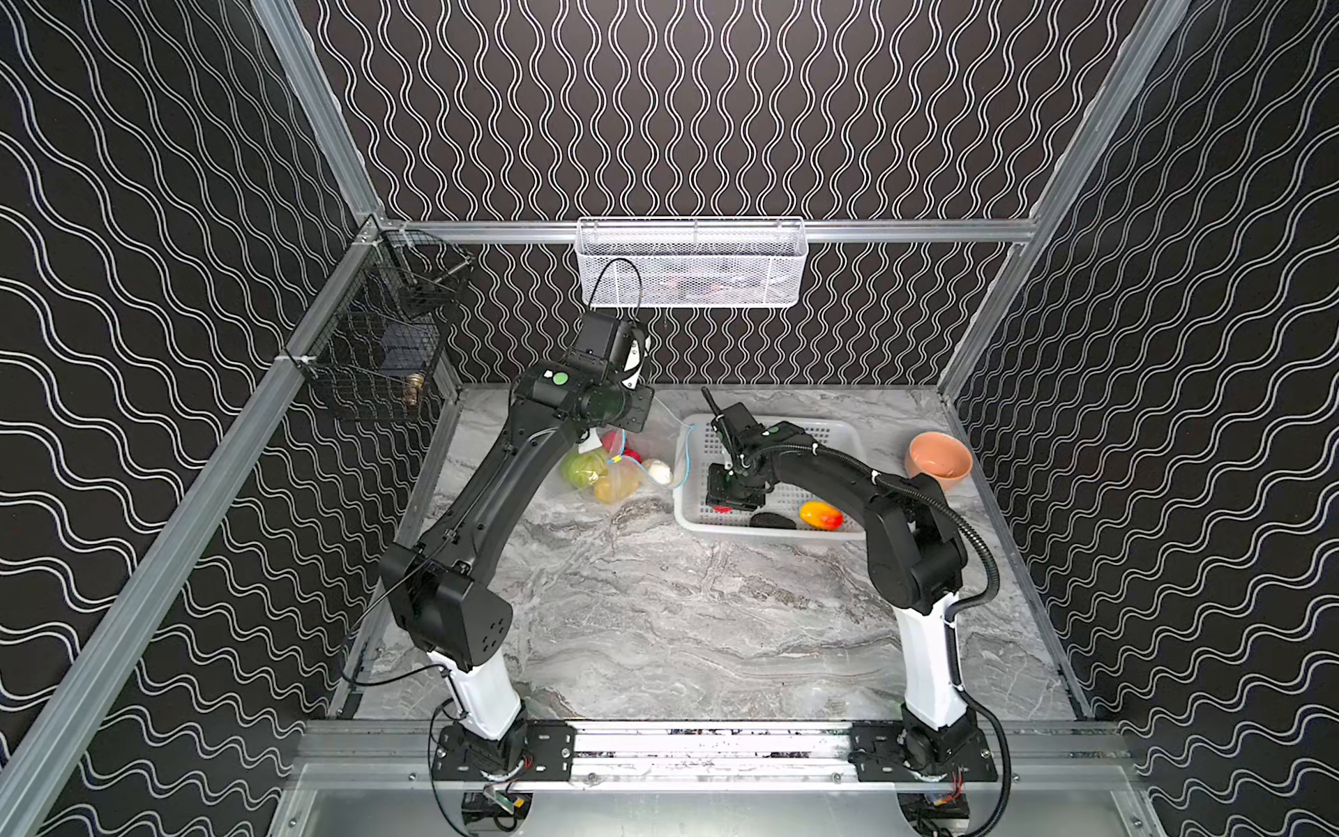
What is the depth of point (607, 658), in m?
0.85
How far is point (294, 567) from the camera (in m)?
0.75
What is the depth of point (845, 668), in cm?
84.2
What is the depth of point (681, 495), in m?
0.93
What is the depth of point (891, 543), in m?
0.55
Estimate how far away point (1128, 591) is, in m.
0.76
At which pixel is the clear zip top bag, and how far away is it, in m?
(634, 460), 0.816 m
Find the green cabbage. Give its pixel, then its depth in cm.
(578, 470), 99.6 cm
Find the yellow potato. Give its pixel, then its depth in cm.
(620, 475), 78.6 cm
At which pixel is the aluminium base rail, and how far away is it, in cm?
(1066, 755), 77.2 cm
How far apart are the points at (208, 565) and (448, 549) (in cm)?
37.9
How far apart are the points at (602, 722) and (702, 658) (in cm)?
18.2
